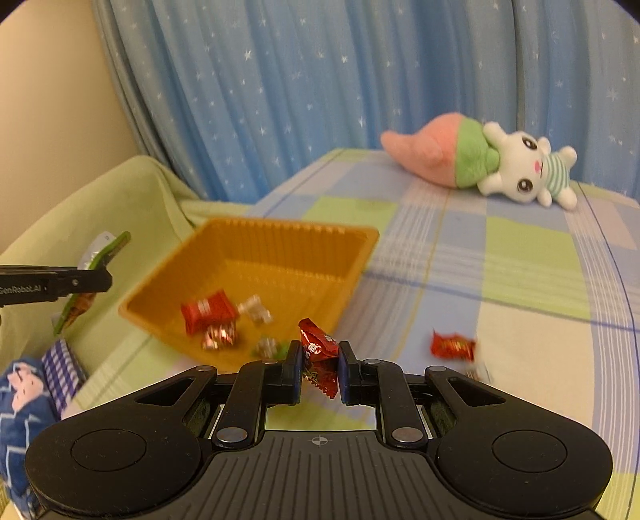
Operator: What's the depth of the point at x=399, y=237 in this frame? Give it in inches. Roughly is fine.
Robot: 16 inches
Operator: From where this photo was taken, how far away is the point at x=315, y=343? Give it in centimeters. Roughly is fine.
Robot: 13 centimeters
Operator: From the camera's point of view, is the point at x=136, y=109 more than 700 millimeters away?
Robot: Yep
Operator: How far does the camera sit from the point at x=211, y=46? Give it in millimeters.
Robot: 769 millimeters
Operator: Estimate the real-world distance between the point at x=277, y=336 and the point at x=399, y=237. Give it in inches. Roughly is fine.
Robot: 9 inches
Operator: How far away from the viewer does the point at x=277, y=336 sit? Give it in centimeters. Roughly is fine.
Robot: 33 centimeters
